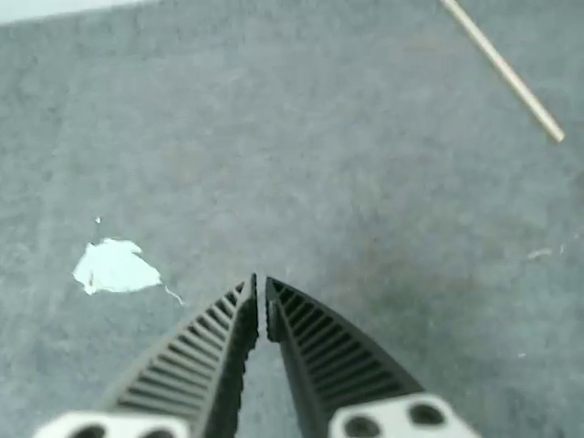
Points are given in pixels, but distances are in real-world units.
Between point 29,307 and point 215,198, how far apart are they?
4.63 inches

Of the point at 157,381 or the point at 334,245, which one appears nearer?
the point at 157,381

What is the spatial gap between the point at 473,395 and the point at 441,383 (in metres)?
0.018

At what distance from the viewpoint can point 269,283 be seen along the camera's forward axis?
5.07 inches

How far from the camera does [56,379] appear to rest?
221 mm

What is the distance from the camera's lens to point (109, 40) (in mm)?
288

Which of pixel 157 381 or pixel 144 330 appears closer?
pixel 157 381

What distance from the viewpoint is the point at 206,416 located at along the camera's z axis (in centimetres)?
7.7

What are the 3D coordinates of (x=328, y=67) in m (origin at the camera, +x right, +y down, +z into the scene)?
(0.029, -0.097, 0.273)

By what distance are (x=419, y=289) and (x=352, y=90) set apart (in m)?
0.132

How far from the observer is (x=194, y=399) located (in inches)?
3.19

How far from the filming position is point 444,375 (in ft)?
0.743

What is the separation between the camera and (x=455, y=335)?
0.764 ft

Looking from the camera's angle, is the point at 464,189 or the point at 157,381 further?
the point at 464,189

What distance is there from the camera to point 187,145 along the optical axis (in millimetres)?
255

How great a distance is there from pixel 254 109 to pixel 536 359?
219 millimetres

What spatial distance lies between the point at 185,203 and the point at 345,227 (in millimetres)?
95

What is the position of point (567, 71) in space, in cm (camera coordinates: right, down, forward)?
(19.5, -10.0, 28.7)

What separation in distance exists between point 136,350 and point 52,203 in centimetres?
10.2

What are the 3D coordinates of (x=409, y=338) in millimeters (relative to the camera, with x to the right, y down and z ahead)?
(69, 68, 231)

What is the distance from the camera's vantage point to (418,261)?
24.3cm
